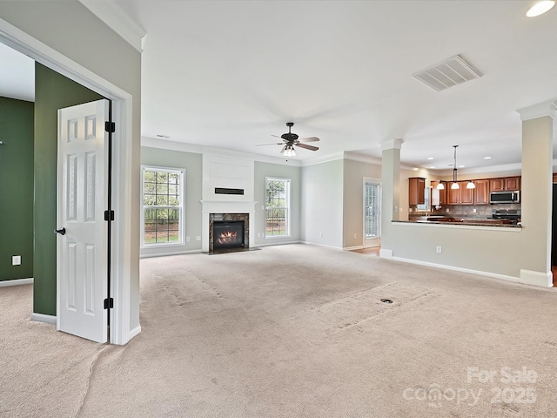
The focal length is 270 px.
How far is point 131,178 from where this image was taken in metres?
2.34

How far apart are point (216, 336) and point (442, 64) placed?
3.62 metres

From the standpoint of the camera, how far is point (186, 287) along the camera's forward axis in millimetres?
3916

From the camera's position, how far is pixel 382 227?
21.0 ft

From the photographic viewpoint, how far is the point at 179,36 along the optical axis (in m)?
2.50

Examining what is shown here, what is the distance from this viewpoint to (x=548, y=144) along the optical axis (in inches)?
159

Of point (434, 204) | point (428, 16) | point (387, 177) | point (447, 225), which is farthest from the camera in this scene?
point (434, 204)

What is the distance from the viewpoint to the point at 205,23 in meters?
2.33

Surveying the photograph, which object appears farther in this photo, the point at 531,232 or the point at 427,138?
the point at 427,138

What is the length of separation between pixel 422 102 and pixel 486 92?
76 centimetres

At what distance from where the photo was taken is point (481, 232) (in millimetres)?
4770

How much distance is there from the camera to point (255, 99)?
396cm

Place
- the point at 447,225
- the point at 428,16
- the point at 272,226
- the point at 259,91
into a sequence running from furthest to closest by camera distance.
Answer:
1. the point at 272,226
2. the point at 447,225
3. the point at 259,91
4. the point at 428,16

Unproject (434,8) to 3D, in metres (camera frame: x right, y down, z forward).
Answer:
(1.22, -1.57, 2.09)

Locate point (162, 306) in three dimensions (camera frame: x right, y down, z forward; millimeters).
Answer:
(-1360, 1146, 3131)

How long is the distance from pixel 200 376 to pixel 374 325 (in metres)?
1.72

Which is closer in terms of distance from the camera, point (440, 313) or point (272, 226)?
point (440, 313)

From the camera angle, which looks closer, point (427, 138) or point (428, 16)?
point (428, 16)

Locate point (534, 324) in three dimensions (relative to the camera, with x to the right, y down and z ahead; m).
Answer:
(2.62, 1.18, 2.73)

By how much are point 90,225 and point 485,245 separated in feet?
19.1

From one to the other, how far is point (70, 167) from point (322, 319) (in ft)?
9.46

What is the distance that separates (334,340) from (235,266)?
3327 millimetres

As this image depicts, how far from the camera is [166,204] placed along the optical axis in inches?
259
